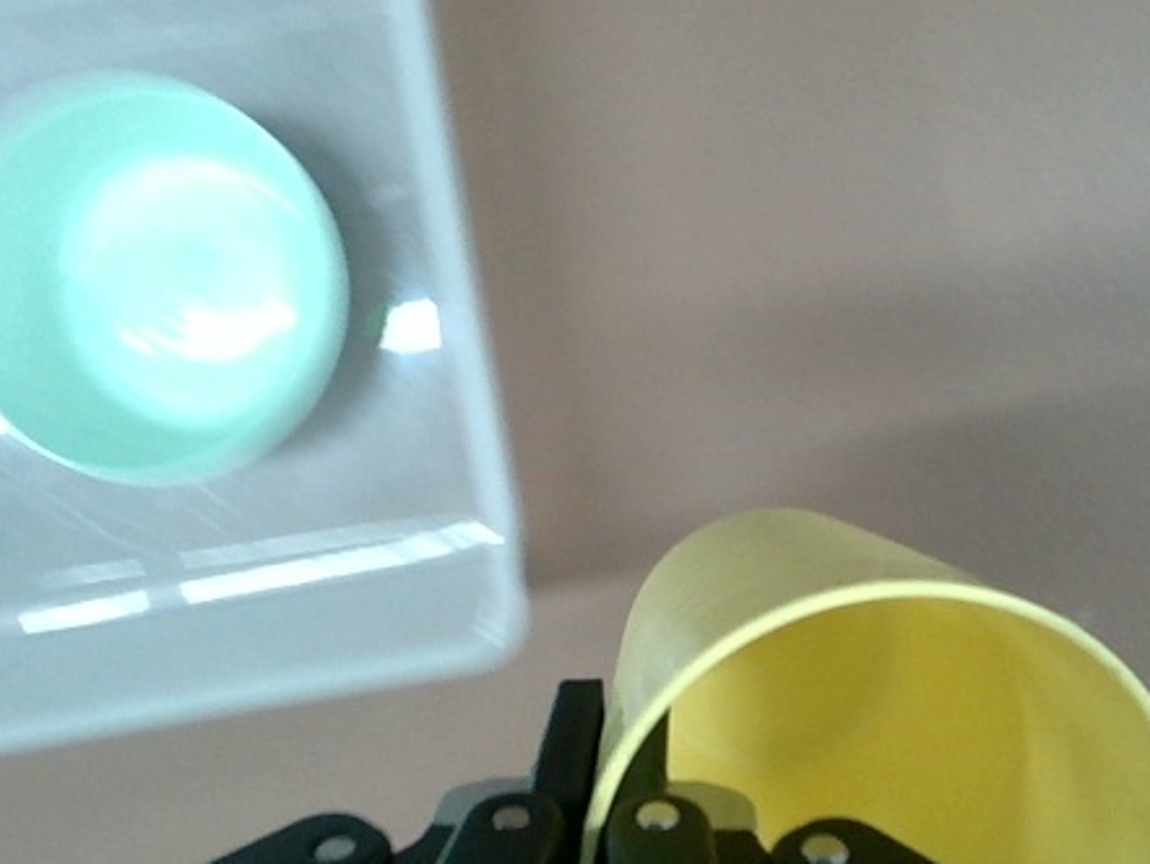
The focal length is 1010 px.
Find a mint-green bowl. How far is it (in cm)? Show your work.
Location: (136, 274)
Edges: (3, 418), (277, 144)
Apparent span = √((277 - 3)² + (418 - 144)²) = 387 px
Physical span ≈ 12.1 cm
Distance from the camera = focal length × physical span / apparent span = 1010 × 12.1 / 387 = 31.6 cm
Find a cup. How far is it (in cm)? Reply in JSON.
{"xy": [922, 769], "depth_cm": 19.8}
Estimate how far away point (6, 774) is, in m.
0.348
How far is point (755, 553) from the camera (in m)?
0.171
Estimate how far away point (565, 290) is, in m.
0.350
